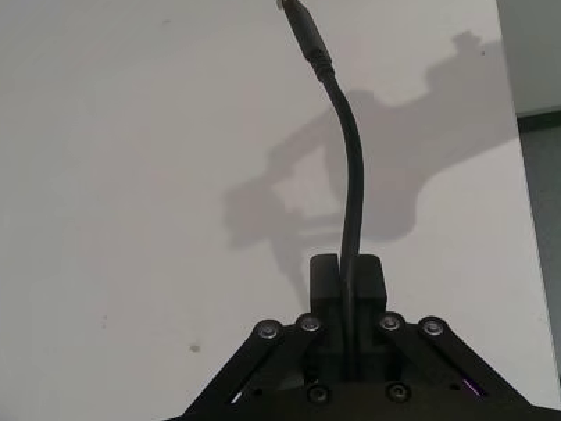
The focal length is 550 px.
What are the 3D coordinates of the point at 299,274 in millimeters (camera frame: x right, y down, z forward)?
(10, 33, 285)

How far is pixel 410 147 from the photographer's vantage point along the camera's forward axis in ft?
1.01

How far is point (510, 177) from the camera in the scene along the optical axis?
0.915 feet

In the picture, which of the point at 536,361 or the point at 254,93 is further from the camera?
the point at 254,93

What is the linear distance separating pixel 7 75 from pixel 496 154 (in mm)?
393

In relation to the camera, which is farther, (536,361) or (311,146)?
(311,146)

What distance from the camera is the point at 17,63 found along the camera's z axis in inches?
18.80

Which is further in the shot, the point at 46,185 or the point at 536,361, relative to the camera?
the point at 46,185

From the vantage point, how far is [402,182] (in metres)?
0.30

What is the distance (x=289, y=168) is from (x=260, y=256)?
60 millimetres

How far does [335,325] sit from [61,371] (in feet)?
0.64

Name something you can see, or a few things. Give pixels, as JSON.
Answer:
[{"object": "held plug", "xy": [306, 34]}]

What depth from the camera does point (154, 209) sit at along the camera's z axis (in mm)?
340

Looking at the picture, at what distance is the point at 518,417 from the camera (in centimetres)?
10.7

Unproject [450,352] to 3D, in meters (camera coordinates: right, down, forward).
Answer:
(0.045, 0.037, 0.140)

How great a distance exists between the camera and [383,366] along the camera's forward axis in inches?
5.71

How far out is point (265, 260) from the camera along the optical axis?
0.30m

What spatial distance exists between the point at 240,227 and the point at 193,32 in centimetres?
19.8
